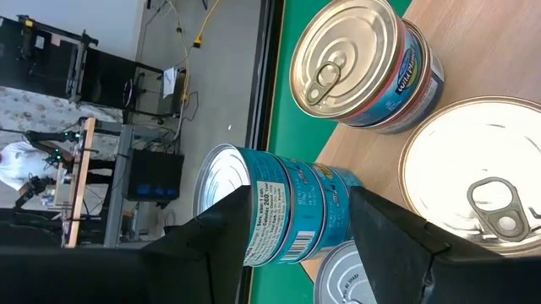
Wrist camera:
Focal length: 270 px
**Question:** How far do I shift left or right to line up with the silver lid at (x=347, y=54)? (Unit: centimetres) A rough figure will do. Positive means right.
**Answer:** 4

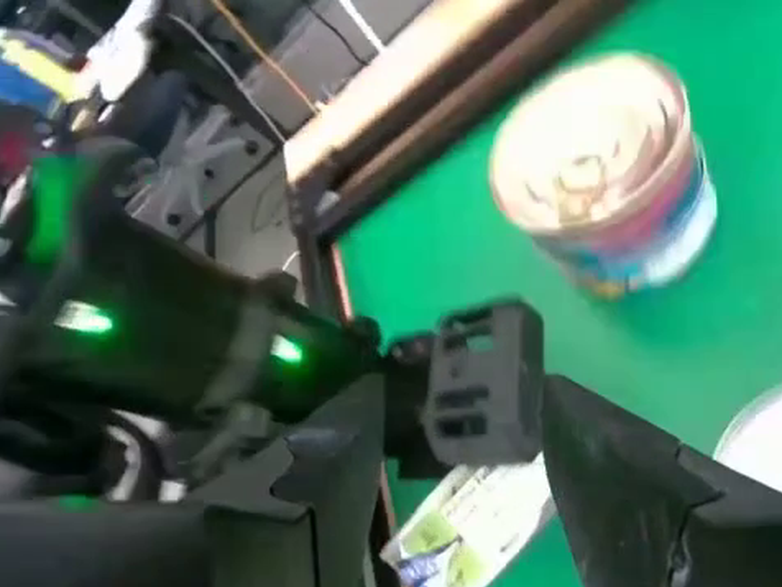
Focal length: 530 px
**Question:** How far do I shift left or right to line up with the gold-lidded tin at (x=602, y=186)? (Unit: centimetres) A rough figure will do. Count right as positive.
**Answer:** 6

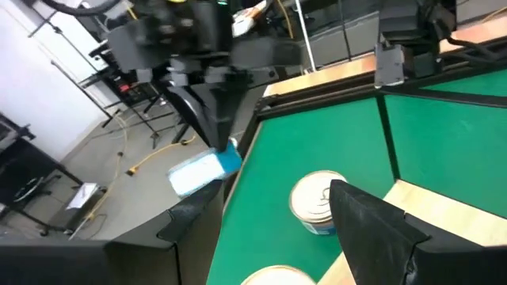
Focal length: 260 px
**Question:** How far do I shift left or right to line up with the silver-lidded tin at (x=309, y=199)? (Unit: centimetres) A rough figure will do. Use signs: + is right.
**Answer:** 6

